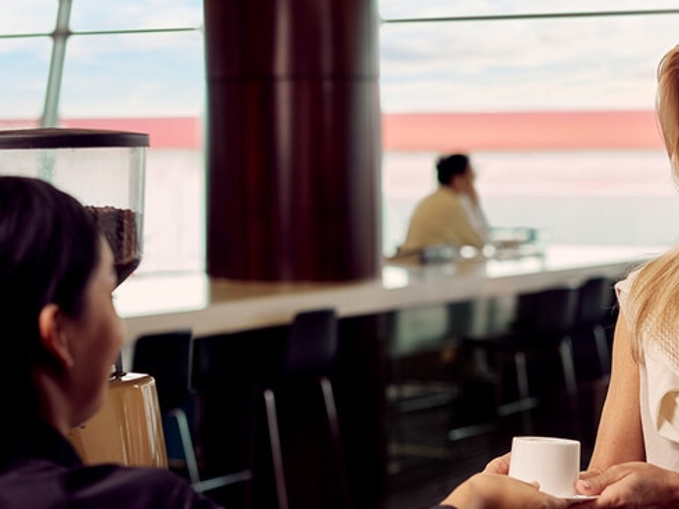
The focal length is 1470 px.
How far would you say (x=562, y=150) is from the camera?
29.9 ft

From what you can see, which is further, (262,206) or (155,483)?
(262,206)

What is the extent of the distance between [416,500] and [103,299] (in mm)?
5659

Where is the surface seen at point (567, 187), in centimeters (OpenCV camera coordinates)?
(146, -43, 934)

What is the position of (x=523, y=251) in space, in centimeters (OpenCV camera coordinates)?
(103, -2, 821)

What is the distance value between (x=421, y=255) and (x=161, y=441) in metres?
5.74

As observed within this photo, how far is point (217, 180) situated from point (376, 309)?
1007 mm

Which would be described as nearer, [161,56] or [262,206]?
[262,206]

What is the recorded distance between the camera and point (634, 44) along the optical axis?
27.8 ft

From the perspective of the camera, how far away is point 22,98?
9772mm

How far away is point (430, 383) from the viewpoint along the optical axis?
25.4 ft

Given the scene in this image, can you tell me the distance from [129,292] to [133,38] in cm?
299

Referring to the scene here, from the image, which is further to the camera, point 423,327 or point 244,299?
point 423,327

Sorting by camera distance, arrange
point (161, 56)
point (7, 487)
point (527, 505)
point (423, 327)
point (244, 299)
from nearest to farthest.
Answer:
point (7, 487) → point (527, 505) → point (244, 299) → point (423, 327) → point (161, 56)

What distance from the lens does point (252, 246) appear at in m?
6.93

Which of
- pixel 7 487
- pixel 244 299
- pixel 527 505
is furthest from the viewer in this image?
pixel 244 299

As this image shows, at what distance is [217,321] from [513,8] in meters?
3.38

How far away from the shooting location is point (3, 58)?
978cm

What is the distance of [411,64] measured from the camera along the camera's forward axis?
8.85 metres

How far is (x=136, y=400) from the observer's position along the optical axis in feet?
6.52

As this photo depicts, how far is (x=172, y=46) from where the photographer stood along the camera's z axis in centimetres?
933

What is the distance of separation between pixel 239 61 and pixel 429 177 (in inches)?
103

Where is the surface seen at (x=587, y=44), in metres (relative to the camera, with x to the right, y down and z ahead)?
(1.46, -1.23, 8.60)
